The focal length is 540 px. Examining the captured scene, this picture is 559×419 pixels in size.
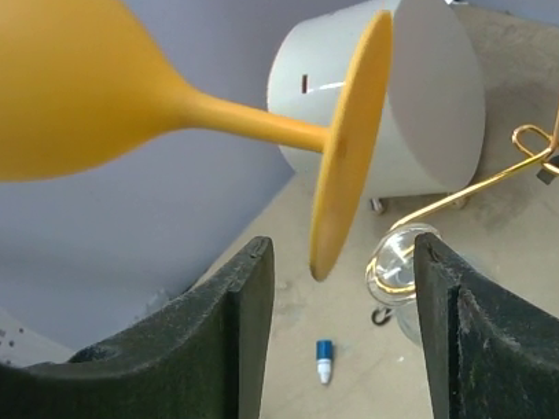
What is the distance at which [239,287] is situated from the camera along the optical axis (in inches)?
4.09

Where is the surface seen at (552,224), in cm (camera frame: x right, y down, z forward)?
(30.4, 1.8, 56.8)

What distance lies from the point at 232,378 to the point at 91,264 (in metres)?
0.882

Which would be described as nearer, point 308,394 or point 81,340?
point 308,394

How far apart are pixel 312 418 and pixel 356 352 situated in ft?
0.304

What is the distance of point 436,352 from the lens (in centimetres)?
11.0

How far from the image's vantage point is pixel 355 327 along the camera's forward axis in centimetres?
68.4

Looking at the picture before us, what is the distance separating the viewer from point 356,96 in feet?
0.442

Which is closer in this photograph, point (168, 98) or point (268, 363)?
point (168, 98)

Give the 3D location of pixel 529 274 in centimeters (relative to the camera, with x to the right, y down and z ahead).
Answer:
(27.0, 7.1, 55.9)

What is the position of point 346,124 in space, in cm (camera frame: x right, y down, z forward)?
(1.7, -2.1, 13.4)

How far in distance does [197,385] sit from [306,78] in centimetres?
54.8

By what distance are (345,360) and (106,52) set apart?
57.8cm

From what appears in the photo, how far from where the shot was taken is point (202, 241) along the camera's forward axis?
0.986 m

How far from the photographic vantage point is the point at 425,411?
562 millimetres

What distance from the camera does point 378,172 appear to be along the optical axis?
604 mm

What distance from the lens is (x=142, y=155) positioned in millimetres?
873

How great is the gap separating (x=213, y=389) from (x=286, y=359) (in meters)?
0.674

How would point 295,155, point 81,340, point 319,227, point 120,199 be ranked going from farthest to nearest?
point 81,340, point 120,199, point 295,155, point 319,227

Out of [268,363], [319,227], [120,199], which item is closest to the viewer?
[319,227]

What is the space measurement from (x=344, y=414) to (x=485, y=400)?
59.5 centimetres

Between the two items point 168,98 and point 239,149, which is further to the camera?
point 239,149

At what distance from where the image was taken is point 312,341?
0.719m
